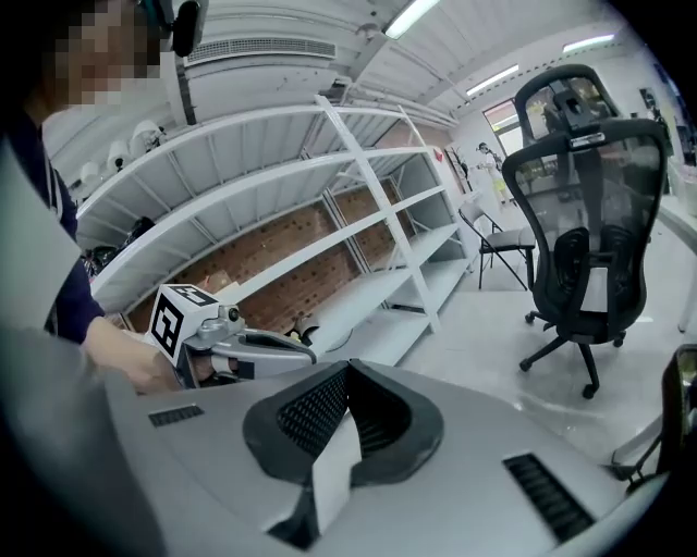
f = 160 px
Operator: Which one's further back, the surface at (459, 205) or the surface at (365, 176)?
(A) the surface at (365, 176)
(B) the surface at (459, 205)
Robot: (B) the surface at (459, 205)
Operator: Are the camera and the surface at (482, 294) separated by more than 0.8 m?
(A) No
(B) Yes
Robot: (B) Yes
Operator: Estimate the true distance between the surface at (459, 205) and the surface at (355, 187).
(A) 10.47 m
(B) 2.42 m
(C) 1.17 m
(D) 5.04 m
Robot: (C) 1.17 m
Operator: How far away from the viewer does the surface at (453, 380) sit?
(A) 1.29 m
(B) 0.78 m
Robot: (B) 0.78 m
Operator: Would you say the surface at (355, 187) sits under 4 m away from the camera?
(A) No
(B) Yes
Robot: (B) Yes
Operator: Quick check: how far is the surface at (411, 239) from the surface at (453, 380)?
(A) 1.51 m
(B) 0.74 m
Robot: (A) 1.51 m
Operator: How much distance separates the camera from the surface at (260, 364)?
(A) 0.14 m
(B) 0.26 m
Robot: (A) 0.14 m
